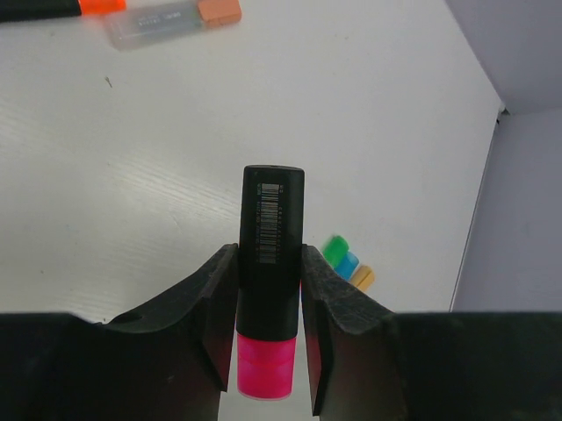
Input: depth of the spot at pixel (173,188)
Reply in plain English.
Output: Somewhere near 29.2 centimeters.
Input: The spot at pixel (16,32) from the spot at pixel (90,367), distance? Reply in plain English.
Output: About 26.9 centimeters apart.
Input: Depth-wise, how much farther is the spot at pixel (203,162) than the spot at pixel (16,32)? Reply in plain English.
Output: Just about 8.9 centimeters.
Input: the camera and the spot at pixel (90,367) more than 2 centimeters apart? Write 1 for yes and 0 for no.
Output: 1
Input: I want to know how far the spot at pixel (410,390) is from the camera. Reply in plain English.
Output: Depth: 3.0 centimeters.
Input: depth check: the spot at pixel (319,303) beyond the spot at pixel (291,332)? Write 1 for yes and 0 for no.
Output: 0
